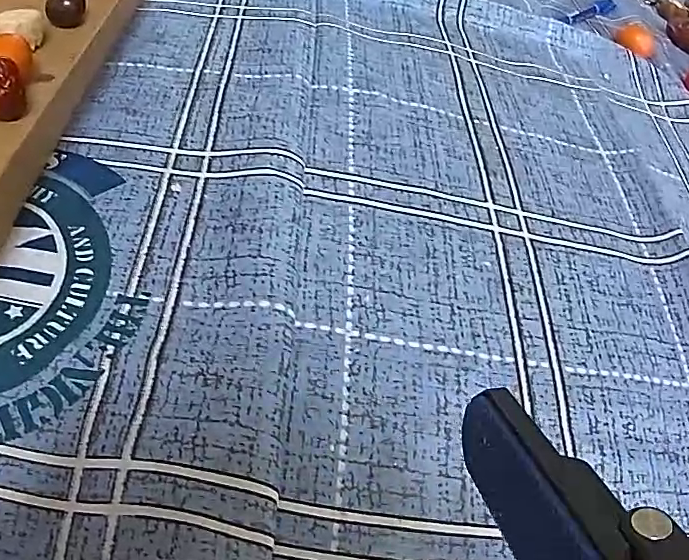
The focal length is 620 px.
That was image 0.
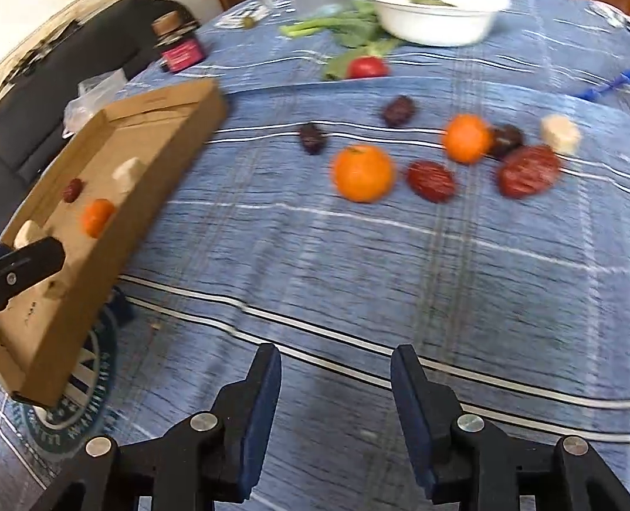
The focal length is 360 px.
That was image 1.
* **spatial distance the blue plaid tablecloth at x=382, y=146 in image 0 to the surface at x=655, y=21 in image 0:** 409 millimetres
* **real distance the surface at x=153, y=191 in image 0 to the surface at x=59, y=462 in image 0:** 127 millimetres
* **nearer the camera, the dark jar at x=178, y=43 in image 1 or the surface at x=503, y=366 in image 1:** The surface at x=503, y=366 in image 1
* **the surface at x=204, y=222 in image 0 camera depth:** 245 millimetres
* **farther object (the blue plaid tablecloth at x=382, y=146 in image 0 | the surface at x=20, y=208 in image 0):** The blue plaid tablecloth at x=382, y=146 in image 0
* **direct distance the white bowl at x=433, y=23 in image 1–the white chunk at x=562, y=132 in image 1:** 163 millimetres
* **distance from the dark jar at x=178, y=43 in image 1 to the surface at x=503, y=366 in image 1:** 509 millimetres
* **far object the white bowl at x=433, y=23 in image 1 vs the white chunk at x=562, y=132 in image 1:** The white bowl
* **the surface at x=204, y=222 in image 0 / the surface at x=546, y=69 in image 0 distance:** 277 millimetres
